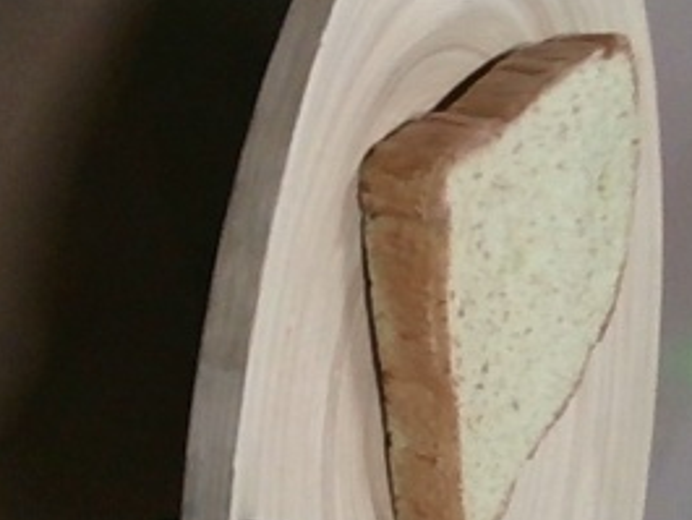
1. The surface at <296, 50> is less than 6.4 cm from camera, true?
no
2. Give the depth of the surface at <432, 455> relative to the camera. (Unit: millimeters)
Roughly 230 mm from the viewpoint.
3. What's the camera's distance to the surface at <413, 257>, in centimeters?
The surface at <413, 257> sits about 20.9 cm away.
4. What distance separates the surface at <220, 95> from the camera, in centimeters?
The camera is 22.2 cm from the surface at <220, 95>.
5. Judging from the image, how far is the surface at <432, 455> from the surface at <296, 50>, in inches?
Roughly 4.3 in in a straight line.
